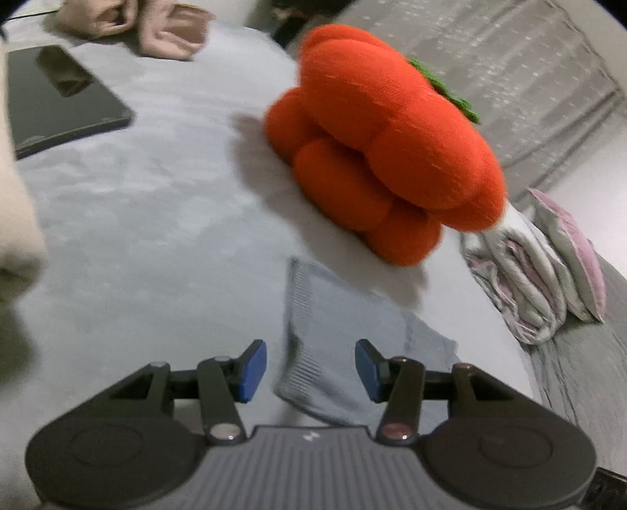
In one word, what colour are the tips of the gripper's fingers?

Blue

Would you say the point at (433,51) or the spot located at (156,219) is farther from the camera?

the point at (433,51)

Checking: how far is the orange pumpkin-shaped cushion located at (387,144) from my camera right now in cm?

24.7 centimeters

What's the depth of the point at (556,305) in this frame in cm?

79.1 centimeters

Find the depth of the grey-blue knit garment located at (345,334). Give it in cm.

26.0 centimeters

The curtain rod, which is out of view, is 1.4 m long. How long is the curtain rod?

The curtain rod is 1.4 m long.

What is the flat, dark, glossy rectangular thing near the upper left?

A phone or tablet

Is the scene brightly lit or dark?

Brightly lit

